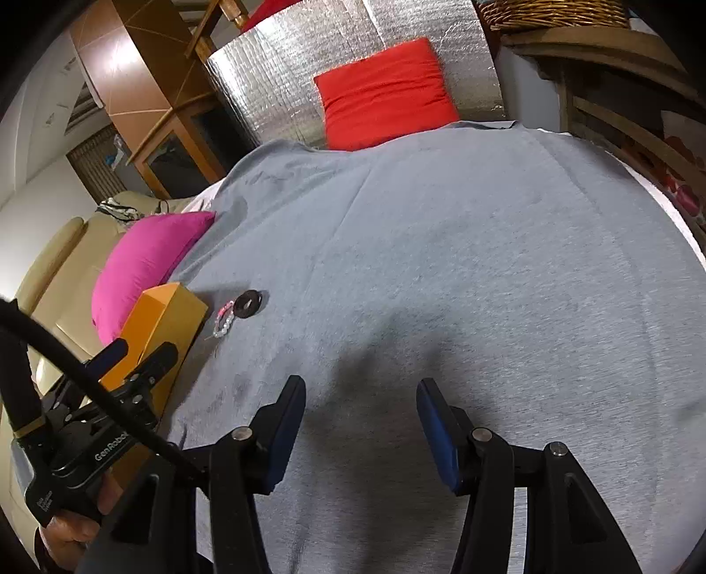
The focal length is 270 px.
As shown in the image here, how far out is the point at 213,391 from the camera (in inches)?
10.13

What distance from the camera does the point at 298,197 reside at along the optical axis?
50.7 cm

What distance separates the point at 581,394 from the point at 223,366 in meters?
0.34

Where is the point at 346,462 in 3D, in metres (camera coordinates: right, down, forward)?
(-0.007, 0.103, 0.163)

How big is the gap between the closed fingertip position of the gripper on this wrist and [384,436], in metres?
0.06

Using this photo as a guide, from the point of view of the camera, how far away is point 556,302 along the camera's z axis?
0.17 meters

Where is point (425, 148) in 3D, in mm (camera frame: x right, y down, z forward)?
(132, -314, 448)

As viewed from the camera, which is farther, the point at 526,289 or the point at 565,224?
the point at 565,224

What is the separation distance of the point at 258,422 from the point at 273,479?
2.3 cm

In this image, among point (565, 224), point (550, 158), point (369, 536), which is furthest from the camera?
point (550, 158)

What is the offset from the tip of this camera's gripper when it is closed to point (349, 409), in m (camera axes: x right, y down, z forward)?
(-0.007, 0.036, 0.059)

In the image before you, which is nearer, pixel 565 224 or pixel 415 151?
pixel 565 224

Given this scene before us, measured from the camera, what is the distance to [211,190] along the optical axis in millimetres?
715

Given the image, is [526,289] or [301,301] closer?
[526,289]

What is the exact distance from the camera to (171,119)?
2.094 feet

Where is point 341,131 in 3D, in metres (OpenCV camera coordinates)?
(-0.046, -0.532, 0.680)

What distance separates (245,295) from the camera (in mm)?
334

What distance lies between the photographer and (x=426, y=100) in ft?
1.87

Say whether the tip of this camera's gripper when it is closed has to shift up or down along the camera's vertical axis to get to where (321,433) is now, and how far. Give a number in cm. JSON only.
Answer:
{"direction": "down", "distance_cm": 5.4}

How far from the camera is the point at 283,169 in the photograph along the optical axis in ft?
1.91

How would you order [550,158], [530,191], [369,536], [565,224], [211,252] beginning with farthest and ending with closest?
1. [211,252]
2. [550,158]
3. [530,191]
4. [565,224]
5. [369,536]

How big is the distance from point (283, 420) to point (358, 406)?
0.11 meters

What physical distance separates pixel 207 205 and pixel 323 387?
69.5 cm

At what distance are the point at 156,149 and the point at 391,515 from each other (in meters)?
1.32

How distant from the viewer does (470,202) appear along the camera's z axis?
0.942 ft

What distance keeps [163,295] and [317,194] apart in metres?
0.34

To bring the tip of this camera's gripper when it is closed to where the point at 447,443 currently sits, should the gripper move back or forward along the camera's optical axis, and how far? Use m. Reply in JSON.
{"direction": "back", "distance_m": 0.052}
